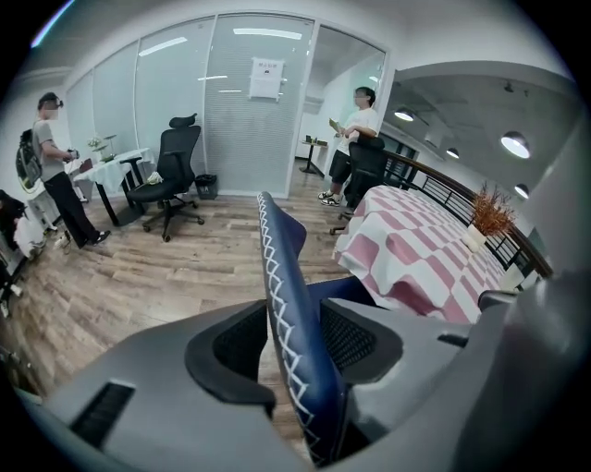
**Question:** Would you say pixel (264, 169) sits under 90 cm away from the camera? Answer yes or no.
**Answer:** No.

